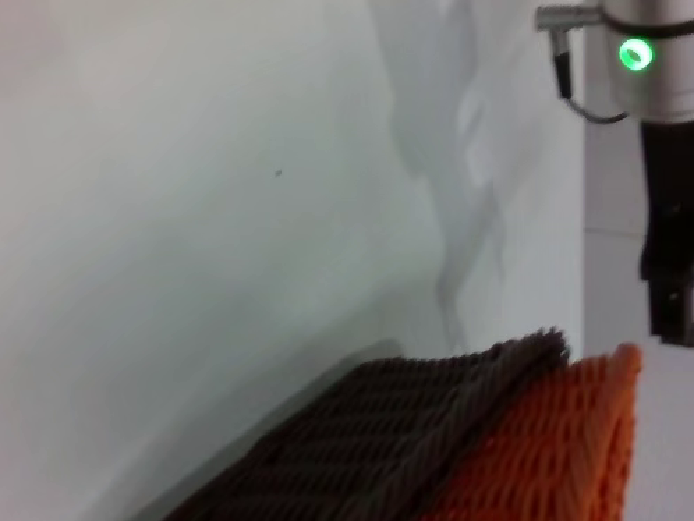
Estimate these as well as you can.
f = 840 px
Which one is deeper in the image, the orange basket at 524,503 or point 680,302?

Point 680,302.

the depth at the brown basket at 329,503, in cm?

28.0cm.

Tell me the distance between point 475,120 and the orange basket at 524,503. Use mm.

280mm.

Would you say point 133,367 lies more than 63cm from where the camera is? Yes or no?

No.

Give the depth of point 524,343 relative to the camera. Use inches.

14.4in.

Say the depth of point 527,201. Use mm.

609mm.

